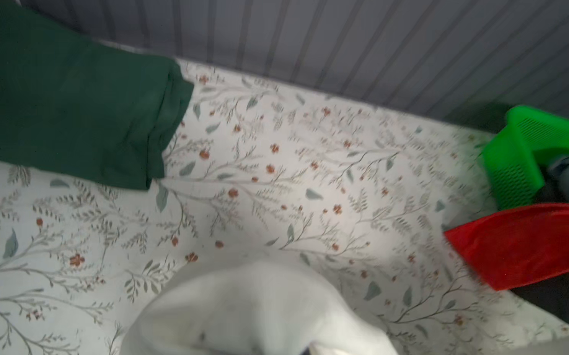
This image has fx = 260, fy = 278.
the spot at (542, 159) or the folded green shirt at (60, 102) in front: the folded green shirt at (60, 102)
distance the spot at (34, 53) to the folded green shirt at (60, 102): 8.3 cm
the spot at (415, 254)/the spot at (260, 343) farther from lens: the spot at (415, 254)
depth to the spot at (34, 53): 33.5 cm
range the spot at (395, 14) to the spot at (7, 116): 56.2 cm
